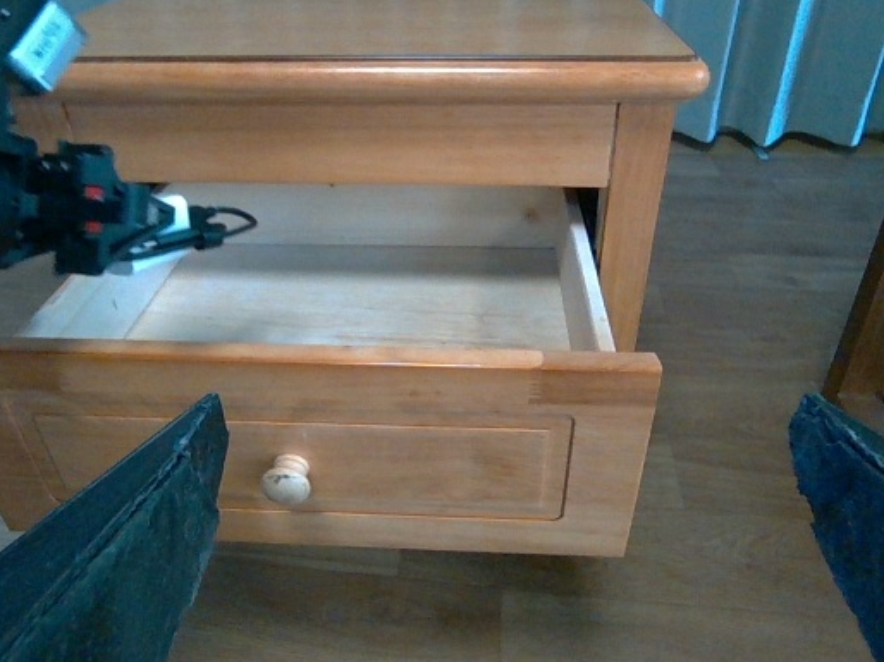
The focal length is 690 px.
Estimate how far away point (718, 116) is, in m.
1.509
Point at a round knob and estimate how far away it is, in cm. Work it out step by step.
Position in the image: (288, 485)
Edge pixels: (286, 454), (286, 504)
Size in the image = 504 - 454 = 50 px
Actual size ≈ 2.5 cm
Depth = focal length · actual size / size in the image = 690 · 2.5 / 50 = 34.5 cm
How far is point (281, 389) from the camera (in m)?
0.334
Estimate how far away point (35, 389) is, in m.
0.347
